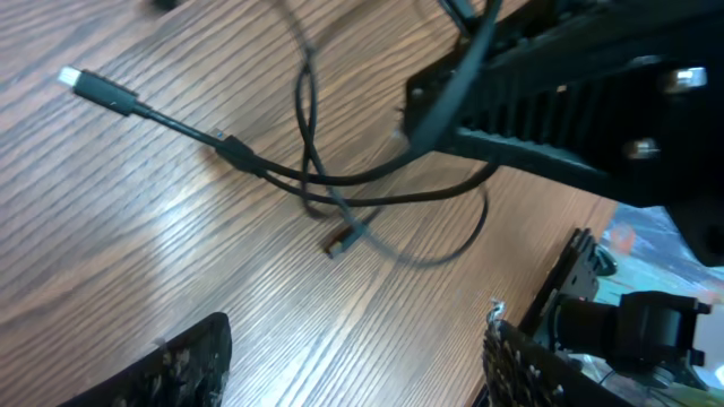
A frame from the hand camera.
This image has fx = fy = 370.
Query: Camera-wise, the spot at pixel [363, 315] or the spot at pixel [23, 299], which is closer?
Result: spot at pixel [23, 299]
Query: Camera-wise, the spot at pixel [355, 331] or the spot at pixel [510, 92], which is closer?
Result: spot at pixel [510, 92]
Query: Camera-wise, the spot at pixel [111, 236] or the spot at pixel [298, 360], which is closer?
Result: spot at pixel [111, 236]
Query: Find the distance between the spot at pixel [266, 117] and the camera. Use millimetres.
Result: 300
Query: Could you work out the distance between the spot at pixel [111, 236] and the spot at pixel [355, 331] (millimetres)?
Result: 208
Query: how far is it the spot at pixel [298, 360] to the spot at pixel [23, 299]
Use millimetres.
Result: 187
